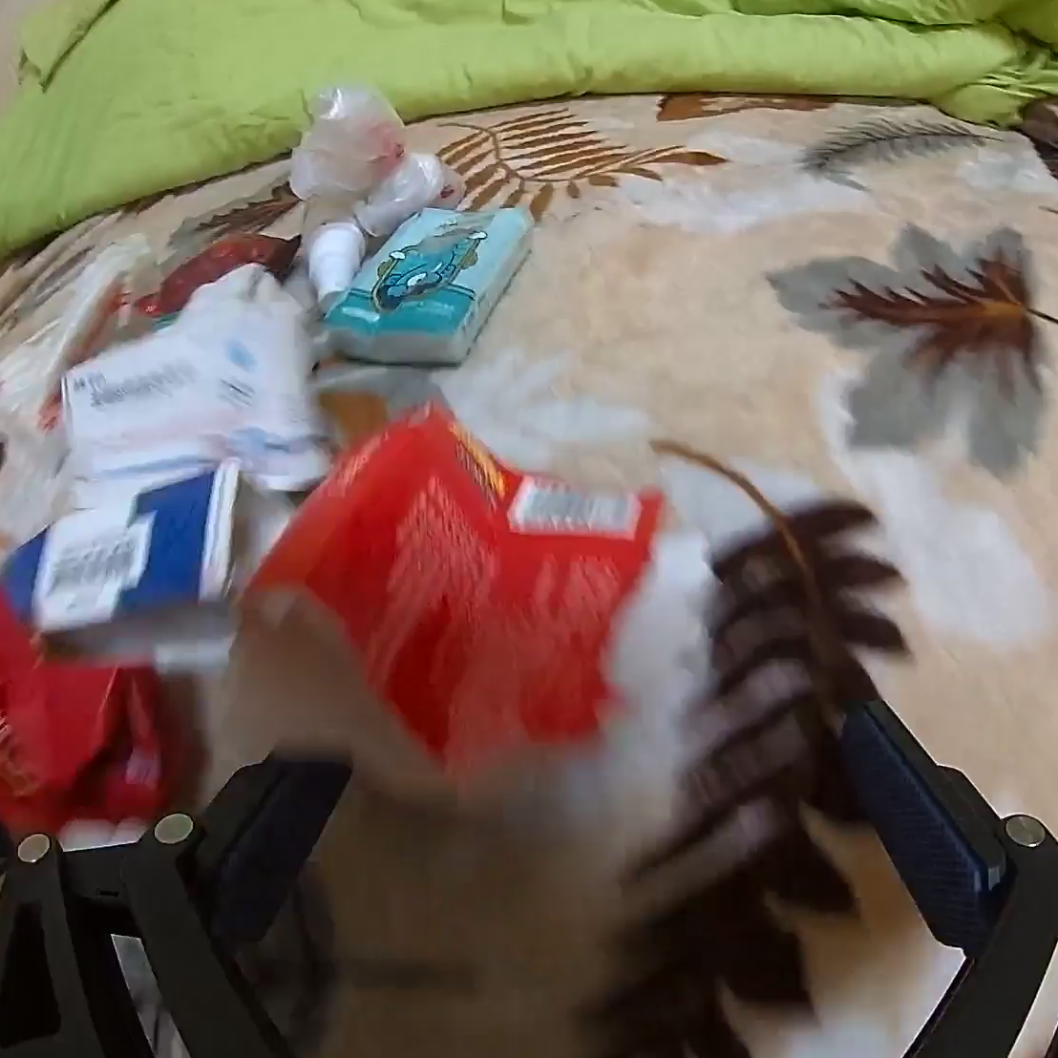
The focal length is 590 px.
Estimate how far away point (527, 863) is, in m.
0.104
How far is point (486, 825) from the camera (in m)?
0.109
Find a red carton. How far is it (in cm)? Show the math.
Location: (466, 599)
Opposite edges: (352, 449), (611, 690)
Size in the image = sqrt((611 - 352)^2 + (690 - 449)^2) = 354 px
Actual size: about 7.8 cm
Depth = focal length * actual size / size in the image = 590 * 7.8 / 354 = 13.0 cm
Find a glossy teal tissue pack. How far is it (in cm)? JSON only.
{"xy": [428, 285], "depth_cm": 18.0}
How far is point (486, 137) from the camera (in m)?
0.288
